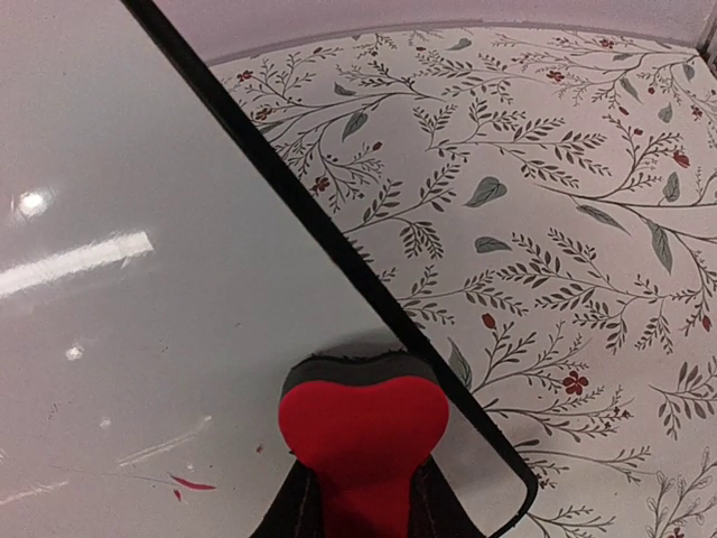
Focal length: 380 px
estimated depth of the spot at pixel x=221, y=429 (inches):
3.7
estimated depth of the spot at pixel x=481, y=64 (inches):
11.4
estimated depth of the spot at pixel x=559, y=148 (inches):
9.6
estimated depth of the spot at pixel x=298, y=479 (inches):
2.9
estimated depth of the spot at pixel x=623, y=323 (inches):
7.5
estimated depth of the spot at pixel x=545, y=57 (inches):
11.1
